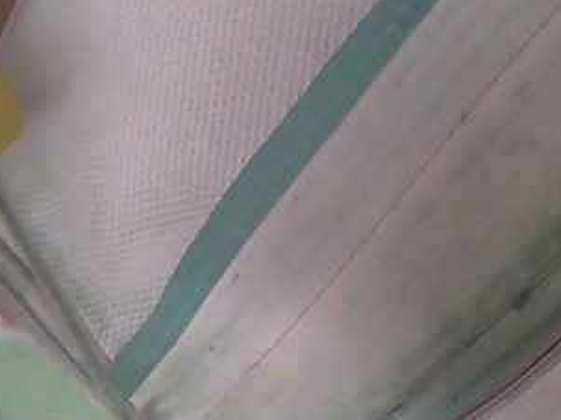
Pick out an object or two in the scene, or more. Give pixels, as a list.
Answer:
- bag [515,128]

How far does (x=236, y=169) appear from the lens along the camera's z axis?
0.164 m

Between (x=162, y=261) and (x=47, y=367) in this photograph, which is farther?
(x=47, y=367)

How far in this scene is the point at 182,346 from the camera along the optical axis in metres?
0.170

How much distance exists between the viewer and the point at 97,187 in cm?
18.1

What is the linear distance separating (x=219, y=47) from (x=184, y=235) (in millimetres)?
43

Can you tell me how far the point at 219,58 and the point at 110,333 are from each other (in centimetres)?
7.3

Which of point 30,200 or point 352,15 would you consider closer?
point 352,15

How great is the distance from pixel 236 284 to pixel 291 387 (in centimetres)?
2.6

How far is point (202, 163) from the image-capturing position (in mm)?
165

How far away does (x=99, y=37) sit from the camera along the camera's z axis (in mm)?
174

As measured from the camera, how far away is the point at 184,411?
174mm

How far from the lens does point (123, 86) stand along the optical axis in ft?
0.565

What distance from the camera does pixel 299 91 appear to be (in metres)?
0.156

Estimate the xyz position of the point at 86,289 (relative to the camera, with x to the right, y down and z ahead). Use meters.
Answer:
(-0.048, 0.020, 0.186)

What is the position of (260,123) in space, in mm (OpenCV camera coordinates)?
(-4, -19, 160)

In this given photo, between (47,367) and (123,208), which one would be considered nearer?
(123,208)
